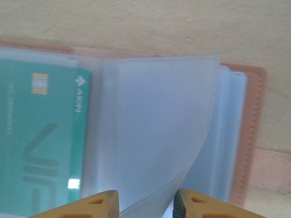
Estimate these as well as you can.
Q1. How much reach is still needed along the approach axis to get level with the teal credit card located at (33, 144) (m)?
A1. Close to 0.03 m.

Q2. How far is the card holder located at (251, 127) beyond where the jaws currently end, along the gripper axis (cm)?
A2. 3 cm in the pointing direction.

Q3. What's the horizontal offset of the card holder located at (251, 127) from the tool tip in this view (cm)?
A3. 5 cm to the right or so.

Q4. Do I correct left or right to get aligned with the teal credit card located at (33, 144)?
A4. I'm going with left.

